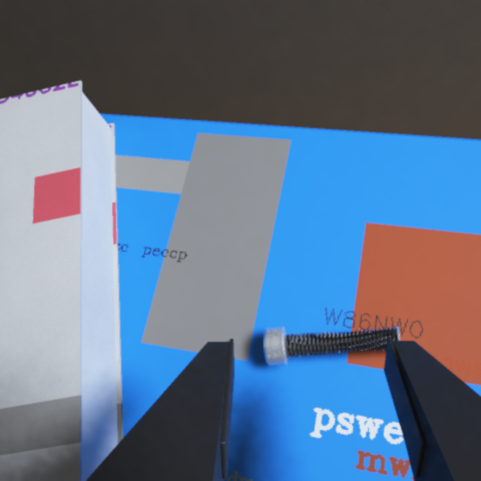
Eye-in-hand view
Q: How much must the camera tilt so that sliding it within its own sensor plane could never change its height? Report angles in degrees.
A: 25
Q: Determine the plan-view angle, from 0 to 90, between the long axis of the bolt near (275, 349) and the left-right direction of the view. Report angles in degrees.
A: 1
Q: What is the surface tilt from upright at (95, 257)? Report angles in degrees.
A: 0
